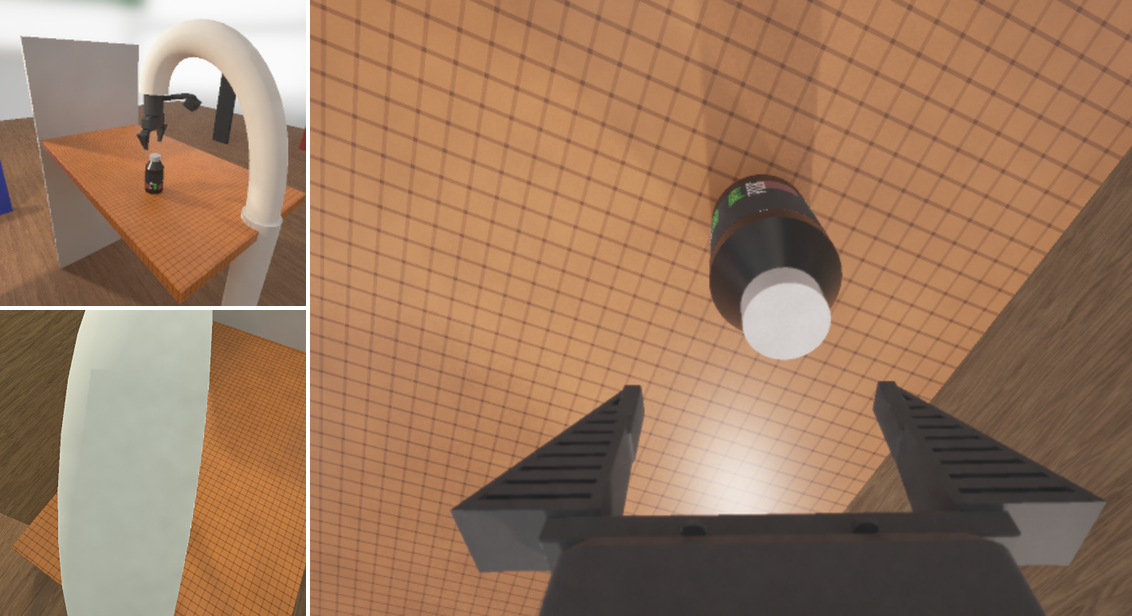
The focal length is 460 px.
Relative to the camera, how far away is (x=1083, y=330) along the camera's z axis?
604 millimetres

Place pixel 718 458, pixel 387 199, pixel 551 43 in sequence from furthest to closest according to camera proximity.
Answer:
1. pixel 718 458
2. pixel 387 199
3. pixel 551 43

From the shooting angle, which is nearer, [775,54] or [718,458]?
[775,54]

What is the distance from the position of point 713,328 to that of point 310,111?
233 millimetres

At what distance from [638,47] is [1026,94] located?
0.188m

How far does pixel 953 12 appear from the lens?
0.684ft

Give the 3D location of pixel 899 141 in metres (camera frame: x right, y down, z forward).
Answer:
(0.091, -0.085, 0.234)

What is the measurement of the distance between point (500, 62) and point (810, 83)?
14.7cm

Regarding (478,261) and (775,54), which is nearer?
(775,54)

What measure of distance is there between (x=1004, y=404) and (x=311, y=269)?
2.604ft

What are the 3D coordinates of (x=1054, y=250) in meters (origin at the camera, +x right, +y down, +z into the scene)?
(0.501, -0.085, 0.689)

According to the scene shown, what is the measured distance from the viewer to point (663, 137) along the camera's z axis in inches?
9.16

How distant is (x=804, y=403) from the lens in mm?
314

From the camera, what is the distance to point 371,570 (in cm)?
39.6

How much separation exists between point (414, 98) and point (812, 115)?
194 mm

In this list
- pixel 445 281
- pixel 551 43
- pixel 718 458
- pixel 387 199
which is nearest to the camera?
pixel 551 43

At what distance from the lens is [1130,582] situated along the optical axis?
18.30 inches

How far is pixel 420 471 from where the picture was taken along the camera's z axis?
34.1cm

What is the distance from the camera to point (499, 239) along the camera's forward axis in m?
0.257

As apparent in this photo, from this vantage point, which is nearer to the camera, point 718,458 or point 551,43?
point 551,43

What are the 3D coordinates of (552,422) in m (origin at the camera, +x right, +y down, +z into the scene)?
(-0.117, 0.079, 0.320)

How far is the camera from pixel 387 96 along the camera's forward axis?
223 millimetres

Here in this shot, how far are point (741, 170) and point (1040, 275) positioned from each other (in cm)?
66.0
